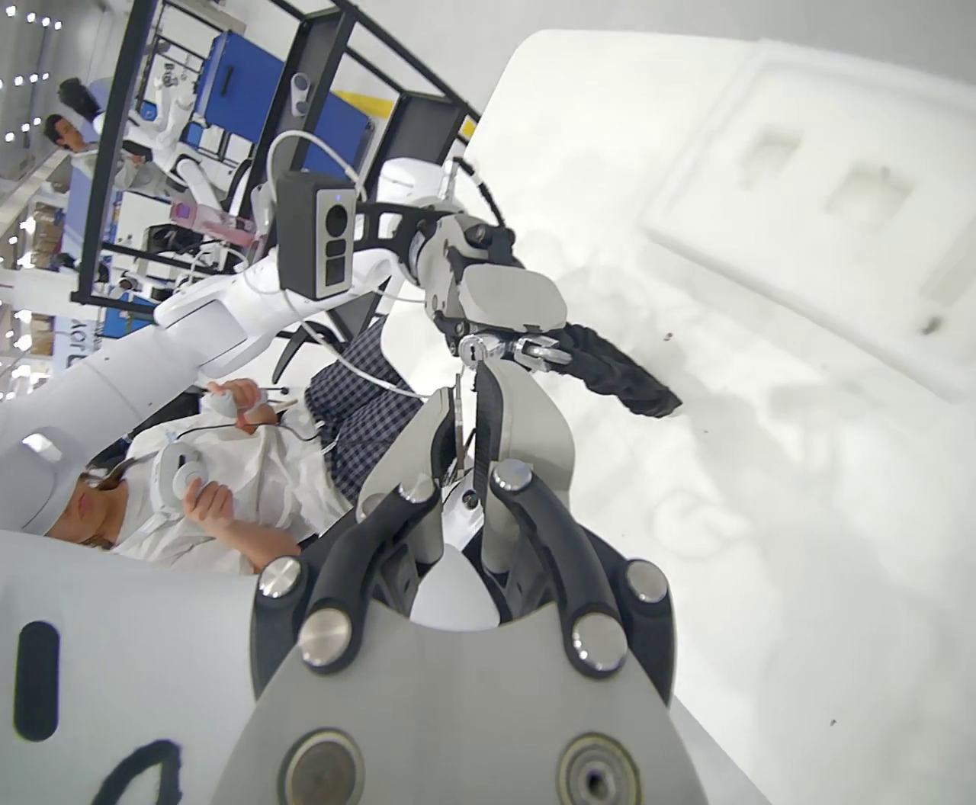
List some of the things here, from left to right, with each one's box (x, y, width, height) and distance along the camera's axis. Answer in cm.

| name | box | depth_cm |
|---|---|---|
| black metal frame rack | [71, 0, 409, 340] | 106.3 |
| pink bottle | [170, 200, 88, 49] | 93.3 |
| blue cabinet | [196, 32, 176, 145] | 143.5 |

